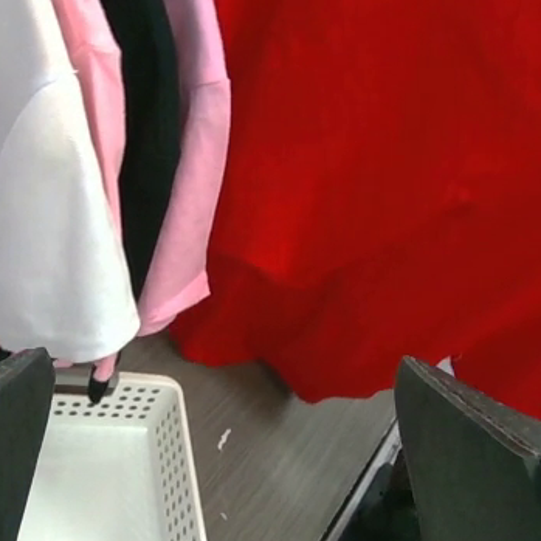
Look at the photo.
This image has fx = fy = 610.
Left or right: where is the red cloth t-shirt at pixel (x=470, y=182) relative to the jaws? Right for the red cloth t-shirt at pixel (x=470, y=182).
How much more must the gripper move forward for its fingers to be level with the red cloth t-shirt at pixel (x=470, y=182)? Around 23.5 centimetres to go.
